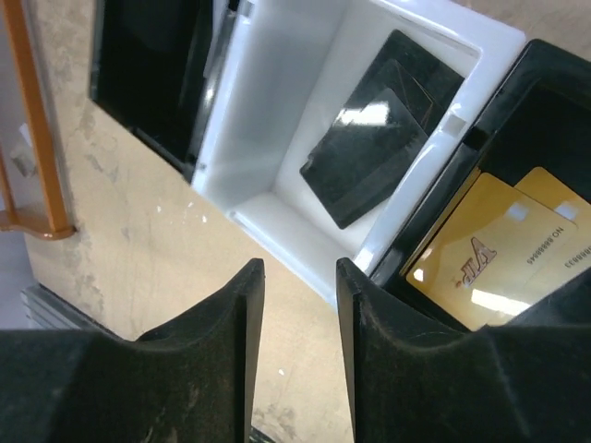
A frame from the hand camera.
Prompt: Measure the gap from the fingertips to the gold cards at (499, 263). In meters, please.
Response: 0.127 meters

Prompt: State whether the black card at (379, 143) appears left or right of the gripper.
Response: Right

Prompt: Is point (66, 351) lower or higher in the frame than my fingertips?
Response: Lower

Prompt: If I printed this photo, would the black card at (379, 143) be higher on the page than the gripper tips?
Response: Yes

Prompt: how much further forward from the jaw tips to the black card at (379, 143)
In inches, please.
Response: 4.0 inches

